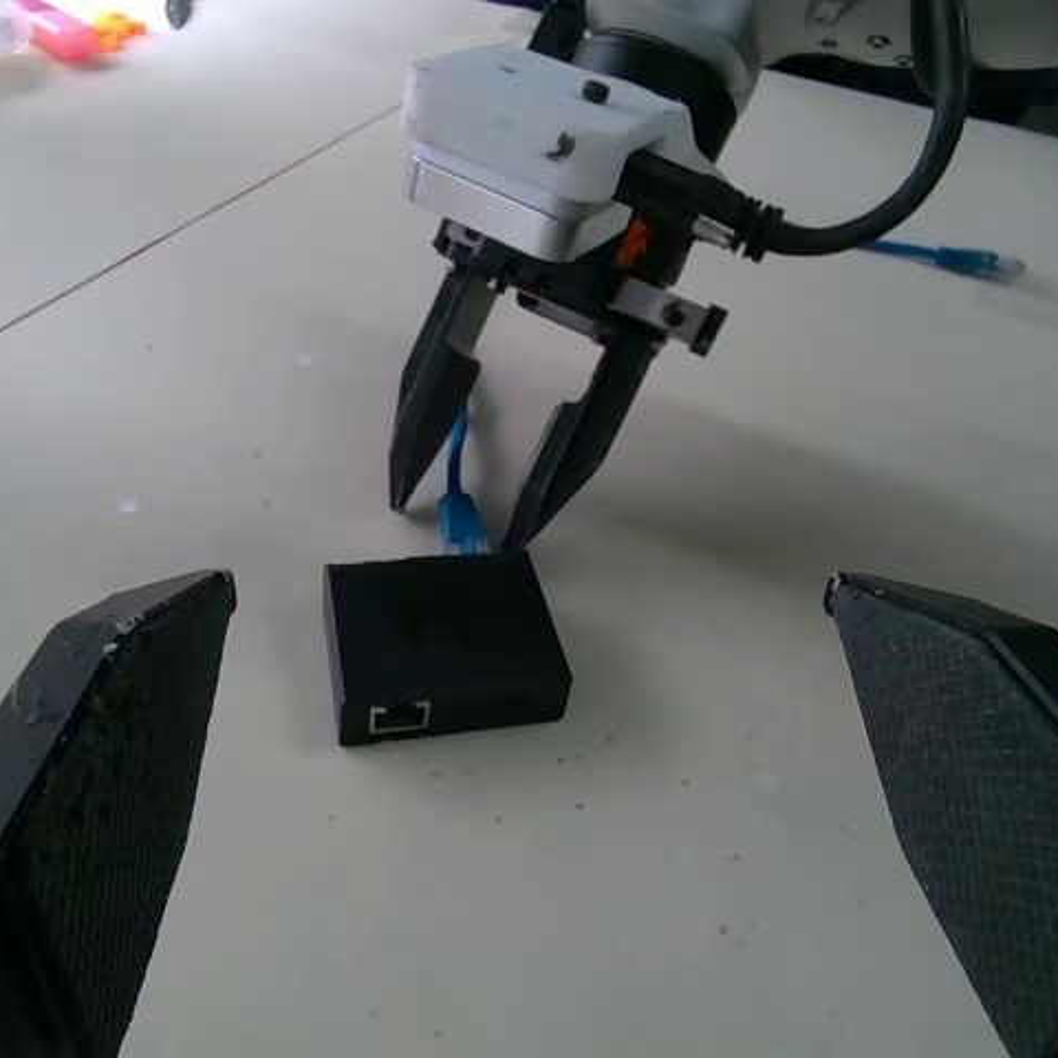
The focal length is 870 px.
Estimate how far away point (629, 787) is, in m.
0.200
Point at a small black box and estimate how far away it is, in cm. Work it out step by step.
Pixel: (444, 644)
Edge pixels: (331, 657), (555, 631)
Apparent size = sqrt((555 - 331)**2 + (657 - 631)**2) = 226 px
Real size ~ 5.5 cm
Depth = focal length * real size / apparent size = 870 * 5.5 / 226 = 21.2 cm
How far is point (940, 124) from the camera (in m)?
0.189
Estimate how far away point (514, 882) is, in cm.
17.9
